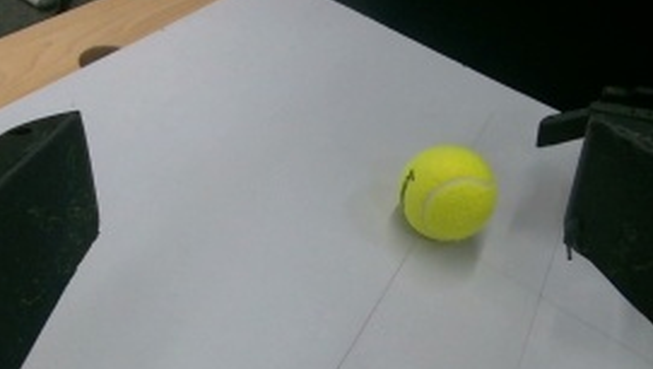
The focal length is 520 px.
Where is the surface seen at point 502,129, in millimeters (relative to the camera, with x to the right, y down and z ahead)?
(169, -54, 513)

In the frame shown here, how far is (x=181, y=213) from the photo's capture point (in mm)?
345

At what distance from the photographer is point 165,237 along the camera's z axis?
1.079 ft

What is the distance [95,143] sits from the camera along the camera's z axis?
368mm

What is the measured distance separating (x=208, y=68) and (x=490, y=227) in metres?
0.275

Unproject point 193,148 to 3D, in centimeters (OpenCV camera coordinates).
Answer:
(-10.0, -2.7, 39.0)

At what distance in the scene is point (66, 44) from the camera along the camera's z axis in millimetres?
471

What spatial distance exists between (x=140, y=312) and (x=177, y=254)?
0.147 ft

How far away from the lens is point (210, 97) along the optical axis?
436 millimetres

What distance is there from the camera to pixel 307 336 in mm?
307

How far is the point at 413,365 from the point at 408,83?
0.993 feet

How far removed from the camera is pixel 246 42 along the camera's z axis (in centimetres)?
50.8

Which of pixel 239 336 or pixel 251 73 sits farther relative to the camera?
pixel 251 73

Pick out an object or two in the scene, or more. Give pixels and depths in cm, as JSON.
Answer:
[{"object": "ball", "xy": [449, 191], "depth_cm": 34.5}]

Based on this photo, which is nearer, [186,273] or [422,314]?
[186,273]

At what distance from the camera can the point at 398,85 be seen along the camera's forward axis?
1.716ft

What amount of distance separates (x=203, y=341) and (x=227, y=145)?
6.42 inches

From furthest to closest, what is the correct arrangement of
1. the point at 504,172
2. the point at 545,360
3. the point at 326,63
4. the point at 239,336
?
the point at 326,63 > the point at 504,172 > the point at 545,360 > the point at 239,336
